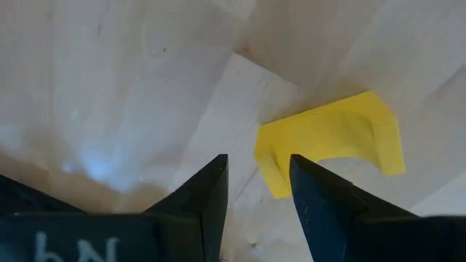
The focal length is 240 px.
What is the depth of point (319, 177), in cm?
8.1
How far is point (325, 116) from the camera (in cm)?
11.8
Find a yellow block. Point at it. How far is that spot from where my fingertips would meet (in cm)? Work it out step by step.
Where the fingertips would meet: at (254, 171), depth ≈ 10.9 cm
Yellow block: at (348, 128), depth ≈ 11.3 cm
Ahead = object depth - fingertip depth = 11.3 - 10.9 = 0.4 cm
Right of the fingertips ≈ 4.5 cm
Down from the fingertips ≈ -2.0 cm
Straight-line distance = √(ahead² + right² + down²) = √(0.4² + 4.5² + (-2.0)²) = 4.9 cm
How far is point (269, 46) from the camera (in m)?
0.115
